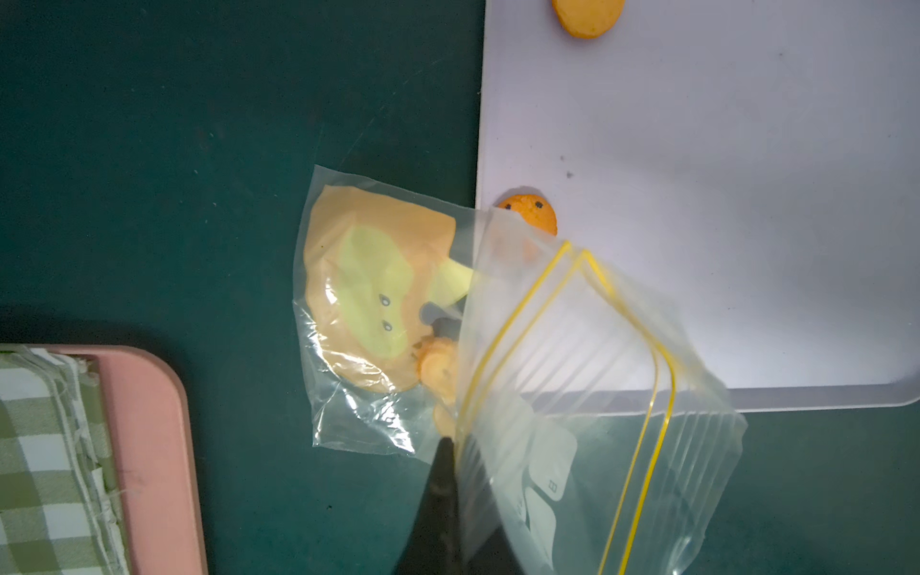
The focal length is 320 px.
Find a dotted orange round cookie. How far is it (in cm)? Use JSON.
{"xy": [528, 204], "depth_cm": 19.1}
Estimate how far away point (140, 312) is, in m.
0.192
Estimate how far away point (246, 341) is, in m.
0.202
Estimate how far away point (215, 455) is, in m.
0.217
